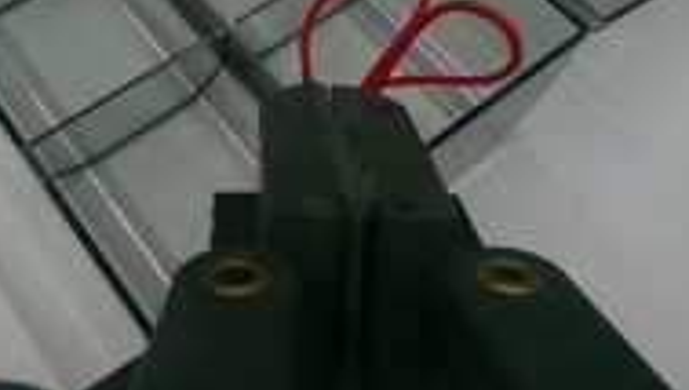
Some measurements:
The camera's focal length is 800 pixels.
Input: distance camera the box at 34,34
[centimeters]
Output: It's roughly 22.1 centimeters from the lens.
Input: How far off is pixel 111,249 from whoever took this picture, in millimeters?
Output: 198 millimeters, roughly.
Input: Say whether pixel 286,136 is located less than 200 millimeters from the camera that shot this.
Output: Yes
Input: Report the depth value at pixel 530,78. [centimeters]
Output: Close to 18.4 centimeters.
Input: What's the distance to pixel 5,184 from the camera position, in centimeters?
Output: 20.3 centimeters.
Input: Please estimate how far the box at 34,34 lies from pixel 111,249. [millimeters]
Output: Around 72 millimeters.
